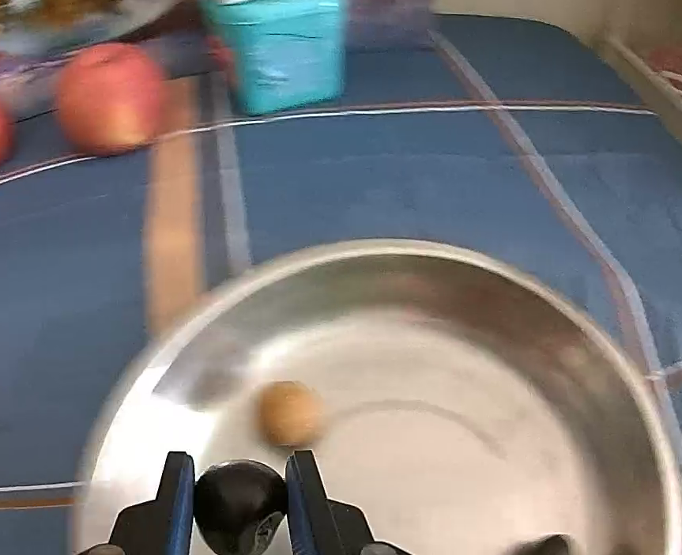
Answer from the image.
In camera coordinates, the small tan fruit @ [290, 413] has a depth of 17.6 cm.
The vector from the small dark round fruit @ [242, 509] to the teal box @ [284, 35] has a length of 26.9 cm.
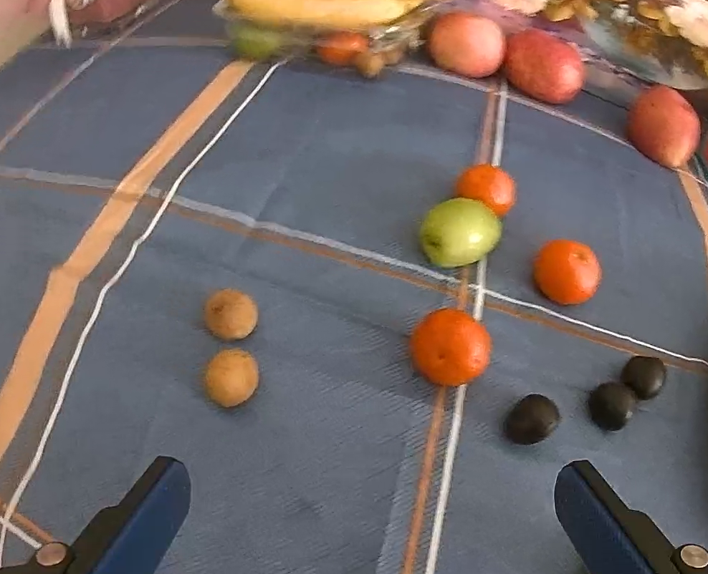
In camera coordinates, pixel [512, 395] has a depth of 20.8 cm.
The vector from pixel [346, 552] to the green apple @ [458, 232] has a length of 16.5 cm.
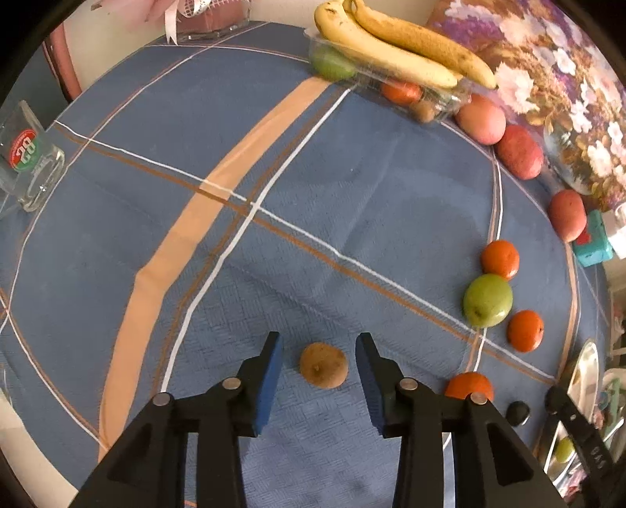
In camera coordinates, the tabletop @ [234, 242] has a depth of 14.1 cm.
The vector from the green fruit @ [488, 299] to the small brown fruit @ [323, 365] has a length of 11.8 cm.
